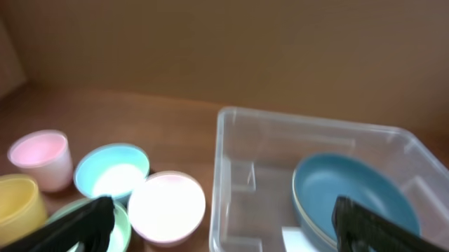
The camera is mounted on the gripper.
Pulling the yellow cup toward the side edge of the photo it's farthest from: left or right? right
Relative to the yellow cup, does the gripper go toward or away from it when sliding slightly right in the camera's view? away from
